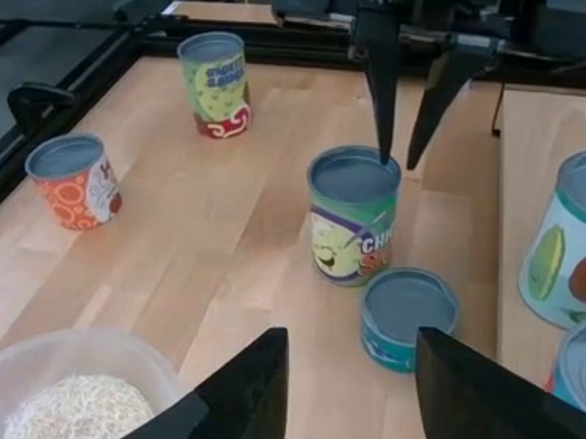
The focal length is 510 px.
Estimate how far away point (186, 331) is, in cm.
37.0
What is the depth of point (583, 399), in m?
0.213
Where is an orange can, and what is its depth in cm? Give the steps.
Location: (67, 166)
Opposite edges: (57, 138), (90, 226)
Span in pixels = √((90 - 57)² + (226 - 138)²) = 94 px
True span ≈ 8.0 cm
Distance from the camera = focal length × true span / span in pixels = 510 × 8.0 / 94 = 43.4 cm
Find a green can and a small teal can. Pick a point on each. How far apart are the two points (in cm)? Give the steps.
Green can: pixel (352, 182), depth ≈ 34.8 cm
Small teal can: pixel (408, 300), depth ≈ 34.2 cm
Gap in the image plane ≈ 8.9 cm
Depth gap = 34.8 - 34.2 = 0.6 cm
Total distance = √(gap in the image plane² + depth gap²) = √(8.9² + 0.6²) = 8.9 cm
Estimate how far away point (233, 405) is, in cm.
7.0
